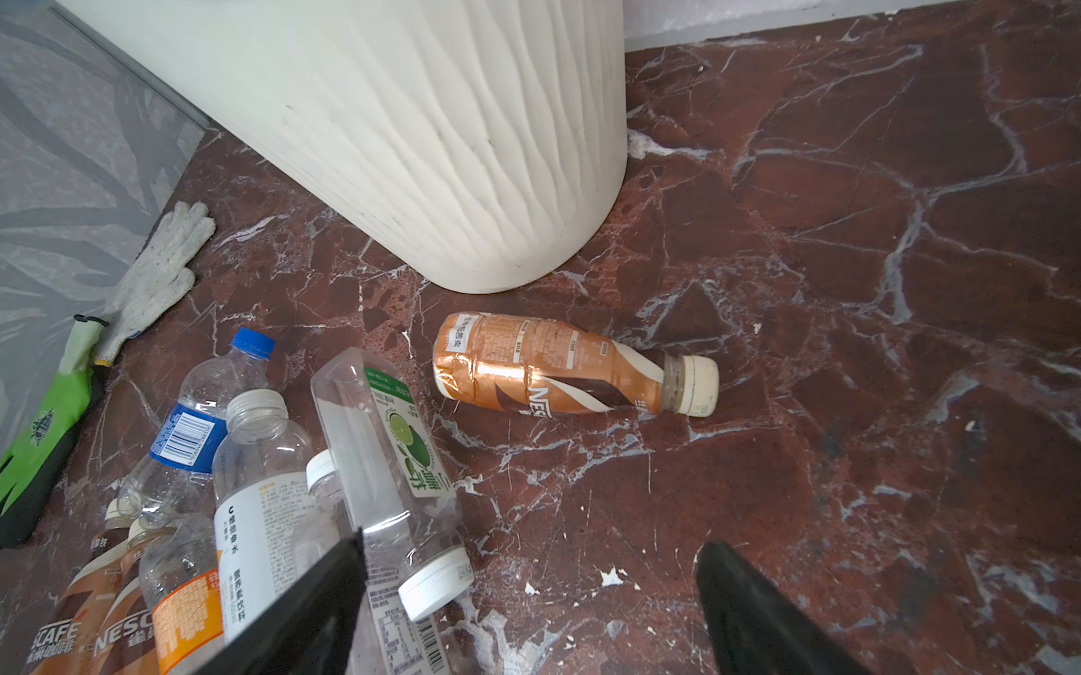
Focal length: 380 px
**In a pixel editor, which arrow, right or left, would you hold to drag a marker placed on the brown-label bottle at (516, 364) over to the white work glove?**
left

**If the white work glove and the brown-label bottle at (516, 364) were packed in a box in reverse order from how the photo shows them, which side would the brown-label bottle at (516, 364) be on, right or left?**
left

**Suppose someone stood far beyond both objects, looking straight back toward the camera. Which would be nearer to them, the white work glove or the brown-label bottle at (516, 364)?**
the white work glove

